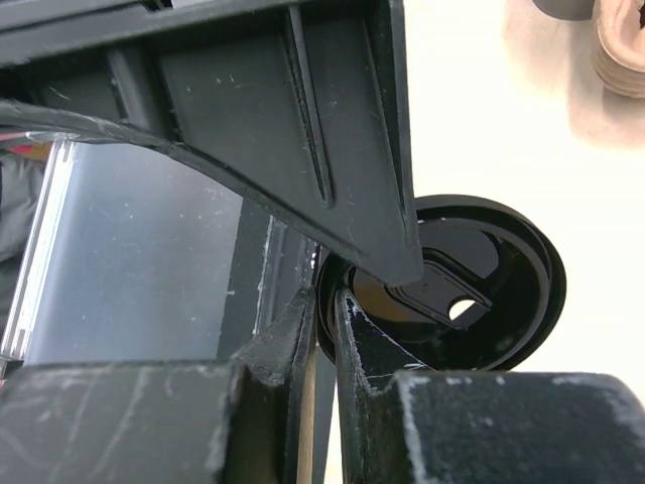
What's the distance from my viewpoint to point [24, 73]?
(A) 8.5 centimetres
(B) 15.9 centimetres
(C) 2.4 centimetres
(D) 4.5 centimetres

A

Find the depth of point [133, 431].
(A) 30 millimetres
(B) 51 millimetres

A

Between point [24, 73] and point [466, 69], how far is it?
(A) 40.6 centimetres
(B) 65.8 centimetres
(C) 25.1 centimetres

A

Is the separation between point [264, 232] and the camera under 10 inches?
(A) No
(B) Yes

A

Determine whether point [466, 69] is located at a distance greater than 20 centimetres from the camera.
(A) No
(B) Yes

B

